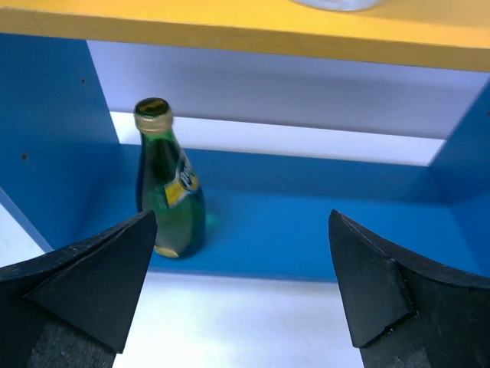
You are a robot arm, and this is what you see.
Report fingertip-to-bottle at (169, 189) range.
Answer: Approximately 12.4cm.
